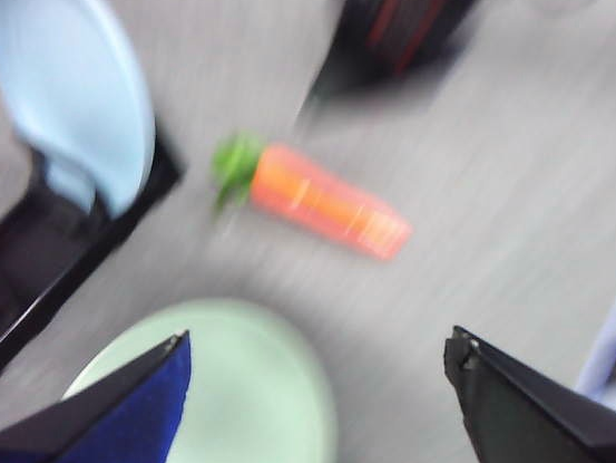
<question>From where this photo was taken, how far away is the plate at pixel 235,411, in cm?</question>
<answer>Approximately 35.8cm.</answer>
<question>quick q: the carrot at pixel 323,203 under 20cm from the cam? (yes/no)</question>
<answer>No</answer>
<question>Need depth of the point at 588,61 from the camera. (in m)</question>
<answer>Around 0.447m.</answer>
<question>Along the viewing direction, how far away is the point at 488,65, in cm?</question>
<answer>46.9cm from the camera.</answer>
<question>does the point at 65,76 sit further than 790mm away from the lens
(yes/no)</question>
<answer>No</answer>
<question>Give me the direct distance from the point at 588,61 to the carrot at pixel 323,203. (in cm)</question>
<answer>Best guess: 26.9cm.</answer>
